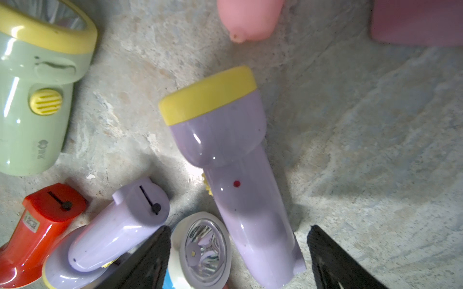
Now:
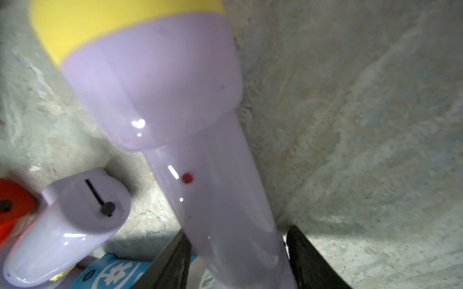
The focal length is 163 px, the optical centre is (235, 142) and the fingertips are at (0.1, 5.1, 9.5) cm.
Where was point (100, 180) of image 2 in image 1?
[149, 186]
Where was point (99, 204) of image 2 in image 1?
[150, 205]
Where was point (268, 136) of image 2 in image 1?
[278, 156]
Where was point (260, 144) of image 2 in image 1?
[272, 161]
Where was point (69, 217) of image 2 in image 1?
[133, 213]
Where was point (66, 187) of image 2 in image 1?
[129, 191]
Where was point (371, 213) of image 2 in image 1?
[356, 214]
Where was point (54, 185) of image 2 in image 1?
[121, 189]
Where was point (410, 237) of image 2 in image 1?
[388, 234]
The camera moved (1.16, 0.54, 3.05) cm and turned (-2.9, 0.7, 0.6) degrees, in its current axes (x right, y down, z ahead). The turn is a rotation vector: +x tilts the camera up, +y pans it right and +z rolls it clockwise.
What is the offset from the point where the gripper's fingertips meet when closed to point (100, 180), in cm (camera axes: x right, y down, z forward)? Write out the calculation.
Match in image 1: (149, 186)
Lens distortion: small
Corrected for the turn = (149, 186) rotated by (2.9, -0.7, -0.6) degrees = (148, 178)
Shift in x = 148 - 100 = 48 px
Pixels from centre = 148 - 235 = -87 px
Depth = (focal length * move right - pixels from centre * move ahead) / shift = (163 * 1.16 - (-87) * 3.05) / 48 = (189.08 - (-265.35)) / 48 = 454.43 / 48 = 9.5 cm
Right of the camera: about -7.9 cm
Down from the camera: about 2.0 cm
From the fingertips = (right, down, depth) - fingertips = (-7.9, 2.0, 9.5) - (0.1, 5.1, 9.5) = (-8.0, -3.1, 0.0) cm
Is that point where the fingertips would close? no
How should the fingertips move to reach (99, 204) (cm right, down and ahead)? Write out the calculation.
Match in image 1: (150, 205)
Lens distortion: small
Corrected for the turn = (150, 205) rotated by (2.9, -0.7, -0.6) degrees = (150, 197)
Shift in x = 150 - 99 = 51 px
Pixels from centre = 150 - 235 = -85 px
Depth = (focal length * move right - pixels from centre * move ahead) / shift = (163 * 1.16 - (-85) * 3.05) / 51 = (189.08 - (-259.25)) / 51 = 448.33 / 51 = 8.8 cm
Right of the camera: about -7.3 cm
Down from the camera: about 3.1 cm
From the fingertips = (right, down, depth) - fingertips = (-7.3, 3.1, 8.8) - (0.1, 5.1, 9.5) = (-7.4, -2.0, -0.7) cm
Is that point where the fingertips would close? no
